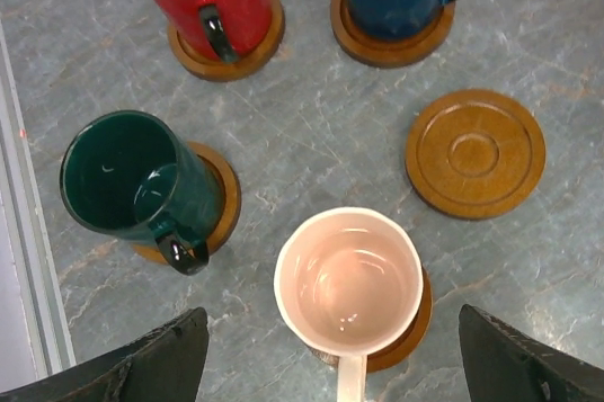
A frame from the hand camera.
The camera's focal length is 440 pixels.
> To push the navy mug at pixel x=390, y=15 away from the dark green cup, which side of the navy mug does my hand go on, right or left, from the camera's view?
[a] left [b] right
[a] left
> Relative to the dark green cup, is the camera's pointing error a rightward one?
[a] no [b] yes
[b] yes
